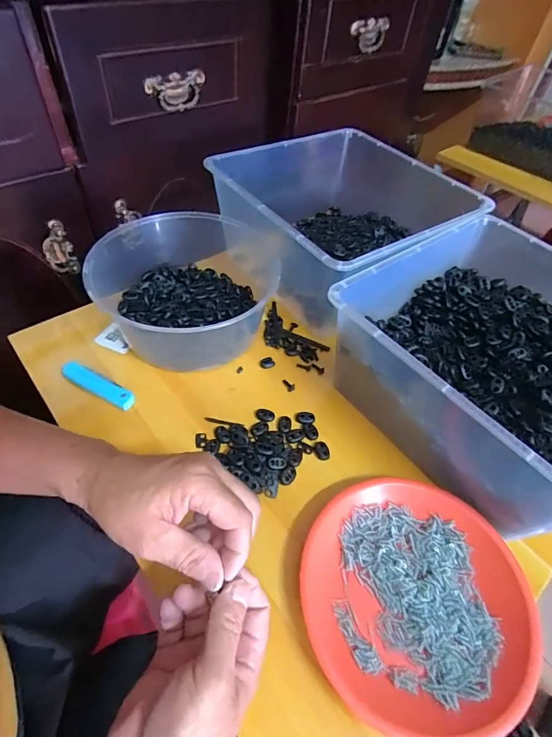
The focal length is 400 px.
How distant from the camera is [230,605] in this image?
0.266 meters

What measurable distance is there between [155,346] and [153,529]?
28.9 centimetres

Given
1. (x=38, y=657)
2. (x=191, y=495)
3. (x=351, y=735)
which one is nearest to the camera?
(x=191, y=495)

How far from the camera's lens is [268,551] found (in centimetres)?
37.7

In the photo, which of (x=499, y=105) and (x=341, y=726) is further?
(x=499, y=105)

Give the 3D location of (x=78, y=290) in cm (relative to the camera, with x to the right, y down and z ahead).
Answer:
(-31.6, -12.4, 63.5)

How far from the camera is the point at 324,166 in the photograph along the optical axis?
26.86 inches

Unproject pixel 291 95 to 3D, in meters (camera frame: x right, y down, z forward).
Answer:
(0.025, -0.434, 0.634)

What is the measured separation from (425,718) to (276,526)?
7.02 inches

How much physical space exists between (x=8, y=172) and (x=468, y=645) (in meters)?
0.685

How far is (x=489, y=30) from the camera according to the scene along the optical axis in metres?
1.388

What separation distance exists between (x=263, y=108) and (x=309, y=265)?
27.8cm

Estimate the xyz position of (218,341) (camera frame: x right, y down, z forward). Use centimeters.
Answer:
(-7.5, -3.6, 51.8)

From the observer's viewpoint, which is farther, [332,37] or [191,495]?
[332,37]

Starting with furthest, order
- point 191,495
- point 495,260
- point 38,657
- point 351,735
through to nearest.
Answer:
point 495,260 → point 38,657 → point 351,735 → point 191,495

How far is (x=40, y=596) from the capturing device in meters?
0.379

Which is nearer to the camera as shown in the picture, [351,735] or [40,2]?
[351,735]

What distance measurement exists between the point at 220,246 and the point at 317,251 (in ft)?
1.073

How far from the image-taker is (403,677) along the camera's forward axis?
0.314m

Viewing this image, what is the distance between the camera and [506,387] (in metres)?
0.452

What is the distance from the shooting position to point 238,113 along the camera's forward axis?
2.017 feet

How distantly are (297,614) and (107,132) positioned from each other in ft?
2.001

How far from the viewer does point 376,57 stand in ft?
2.266
